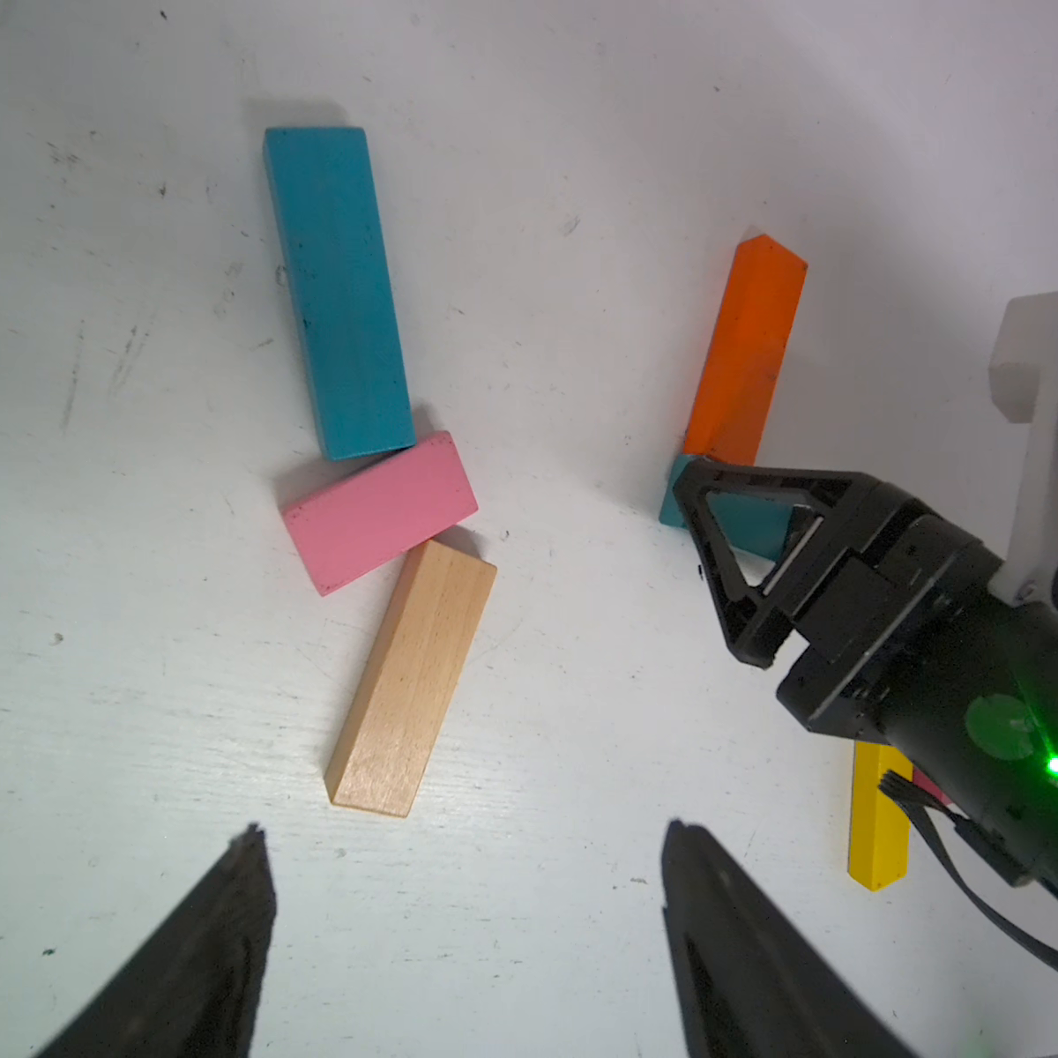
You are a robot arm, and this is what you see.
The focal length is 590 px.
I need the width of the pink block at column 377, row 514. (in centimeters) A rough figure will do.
3 cm

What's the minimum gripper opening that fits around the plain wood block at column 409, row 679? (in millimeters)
32 mm

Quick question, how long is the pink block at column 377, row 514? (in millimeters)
58 mm

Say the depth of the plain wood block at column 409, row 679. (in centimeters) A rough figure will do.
20 cm

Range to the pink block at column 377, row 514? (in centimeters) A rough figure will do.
19 cm

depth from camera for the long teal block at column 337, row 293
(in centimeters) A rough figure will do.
18 cm

